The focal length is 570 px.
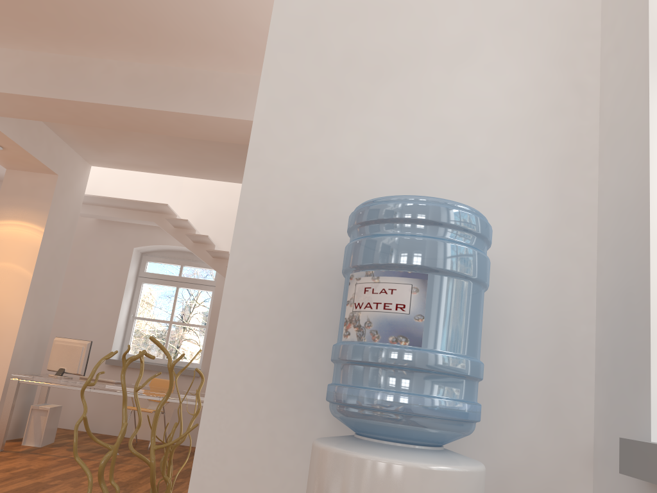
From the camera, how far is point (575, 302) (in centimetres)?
171

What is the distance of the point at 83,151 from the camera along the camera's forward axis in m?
6.90

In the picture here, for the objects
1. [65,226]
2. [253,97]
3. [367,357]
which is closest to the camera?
[367,357]

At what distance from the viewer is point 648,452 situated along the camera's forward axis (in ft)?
3.97

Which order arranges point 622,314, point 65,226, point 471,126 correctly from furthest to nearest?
point 65,226 > point 471,126 > point 622,314

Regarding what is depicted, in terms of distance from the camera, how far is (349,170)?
5.98 ft

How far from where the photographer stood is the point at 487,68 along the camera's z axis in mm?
1901

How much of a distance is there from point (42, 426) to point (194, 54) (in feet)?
14.3

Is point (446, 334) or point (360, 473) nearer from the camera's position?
point (360, 473)

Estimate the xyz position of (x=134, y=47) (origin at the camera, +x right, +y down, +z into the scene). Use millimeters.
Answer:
(-1526, -1561, 4473)

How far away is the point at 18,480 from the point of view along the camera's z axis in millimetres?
4470

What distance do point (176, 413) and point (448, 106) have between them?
23.0 feet

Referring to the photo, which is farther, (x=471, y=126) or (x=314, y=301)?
(x=471, y=126)

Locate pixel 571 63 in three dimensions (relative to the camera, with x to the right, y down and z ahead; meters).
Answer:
(0.81, -0.61, 1.90)

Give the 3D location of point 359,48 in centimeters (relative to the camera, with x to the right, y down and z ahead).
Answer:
(11, -67, 193)

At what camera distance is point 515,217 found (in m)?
1.78

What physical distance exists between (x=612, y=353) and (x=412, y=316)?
674 millimetres

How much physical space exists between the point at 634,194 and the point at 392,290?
770 millimetres

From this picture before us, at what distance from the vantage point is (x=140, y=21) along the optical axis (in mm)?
4116

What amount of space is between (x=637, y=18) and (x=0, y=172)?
869 centimetres

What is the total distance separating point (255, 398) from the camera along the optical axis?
65.2 inches

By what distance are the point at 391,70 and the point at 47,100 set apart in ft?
12.5

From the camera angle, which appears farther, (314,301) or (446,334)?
(314,301)
